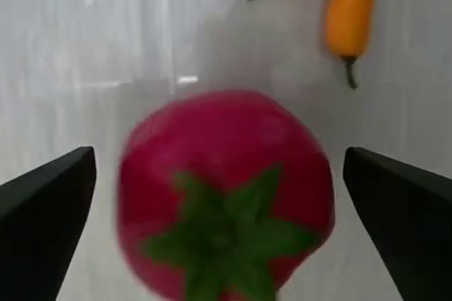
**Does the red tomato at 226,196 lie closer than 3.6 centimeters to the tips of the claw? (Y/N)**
Y

